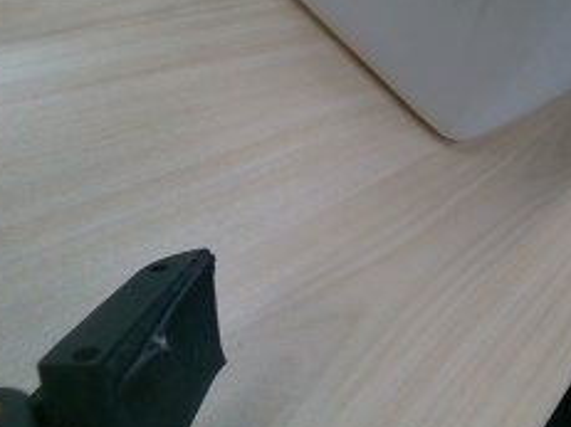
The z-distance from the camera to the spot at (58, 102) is 212 mm.
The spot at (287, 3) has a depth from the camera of 304 mm.
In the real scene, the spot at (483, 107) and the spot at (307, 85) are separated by 84 mm, point to point.
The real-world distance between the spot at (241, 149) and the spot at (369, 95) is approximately 87 mm.
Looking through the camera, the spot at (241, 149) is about 225 mm away.
